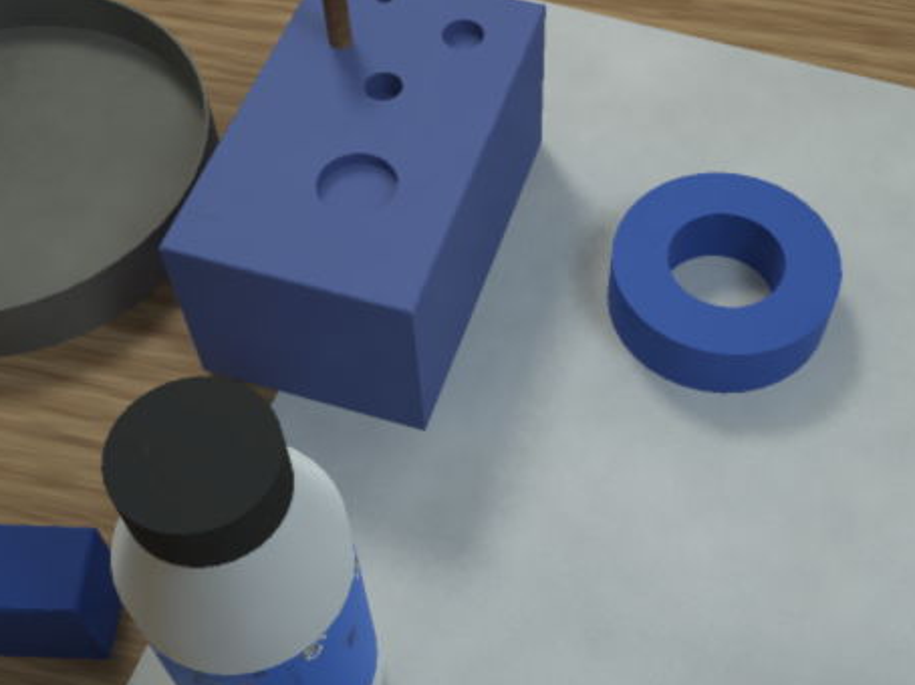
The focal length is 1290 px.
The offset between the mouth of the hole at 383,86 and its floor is 0.8 cm.
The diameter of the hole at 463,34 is 1.1 cm.
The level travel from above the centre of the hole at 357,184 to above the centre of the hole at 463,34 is 5.8 cm.
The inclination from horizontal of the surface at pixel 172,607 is 67 degrees.
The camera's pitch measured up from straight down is 34 degrees.
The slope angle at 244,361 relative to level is 90 degrees.
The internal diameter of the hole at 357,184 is 2.0 cm.
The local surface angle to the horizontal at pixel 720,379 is 90 degrees.
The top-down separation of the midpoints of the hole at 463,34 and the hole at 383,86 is 2.8 cm.
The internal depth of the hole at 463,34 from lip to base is 0.5 cm.
